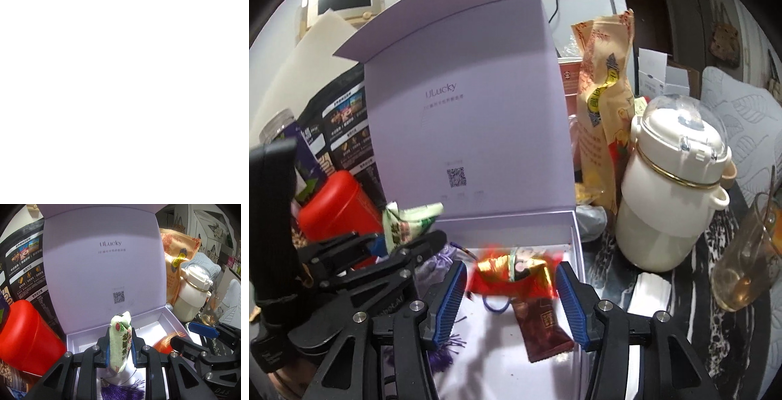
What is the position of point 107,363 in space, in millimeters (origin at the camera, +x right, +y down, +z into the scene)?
(-11, 48, 67)

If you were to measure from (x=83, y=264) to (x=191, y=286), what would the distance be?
22.2 centimetres

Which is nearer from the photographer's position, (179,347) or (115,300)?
(179,347)

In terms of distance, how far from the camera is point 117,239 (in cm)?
11.9

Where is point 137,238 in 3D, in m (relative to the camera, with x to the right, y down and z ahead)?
(0.031, -0.117, 0.127)

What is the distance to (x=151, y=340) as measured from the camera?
19.5cm

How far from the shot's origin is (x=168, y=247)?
16.5 centimetres

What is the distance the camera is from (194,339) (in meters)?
0.17

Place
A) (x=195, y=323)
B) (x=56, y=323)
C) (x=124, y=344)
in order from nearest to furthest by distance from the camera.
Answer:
(x=124, y=344), (x=195, y=323), (x=56, y=323)

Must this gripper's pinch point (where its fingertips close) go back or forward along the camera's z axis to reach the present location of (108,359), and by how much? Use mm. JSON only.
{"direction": "back", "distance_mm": 59}

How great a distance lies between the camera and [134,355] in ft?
0.24

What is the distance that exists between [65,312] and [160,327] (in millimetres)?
218

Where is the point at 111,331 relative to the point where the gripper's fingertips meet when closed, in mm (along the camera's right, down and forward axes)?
(-8, -11, -49)

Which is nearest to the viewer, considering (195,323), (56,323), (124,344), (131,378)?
(124,344)

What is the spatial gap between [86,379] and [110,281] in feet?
0.42

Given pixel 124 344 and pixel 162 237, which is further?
pixel 162 237

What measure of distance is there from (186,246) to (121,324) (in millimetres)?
203

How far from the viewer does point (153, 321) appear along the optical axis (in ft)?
0.72

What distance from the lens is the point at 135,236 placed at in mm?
125

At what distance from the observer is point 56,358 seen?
0.10 metres

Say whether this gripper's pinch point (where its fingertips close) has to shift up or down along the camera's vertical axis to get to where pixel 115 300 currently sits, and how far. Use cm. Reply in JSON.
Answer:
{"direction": "up", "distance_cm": 4.4}

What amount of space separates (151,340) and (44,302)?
9.26 inches

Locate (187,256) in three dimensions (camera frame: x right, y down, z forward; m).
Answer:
(0.142, -0.104, 0.134)

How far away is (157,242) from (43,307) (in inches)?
9.88

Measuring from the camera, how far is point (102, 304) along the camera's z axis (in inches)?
5.82

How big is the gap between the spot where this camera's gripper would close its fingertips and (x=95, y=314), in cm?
4.9

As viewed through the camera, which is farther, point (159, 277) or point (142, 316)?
point (142, 316)
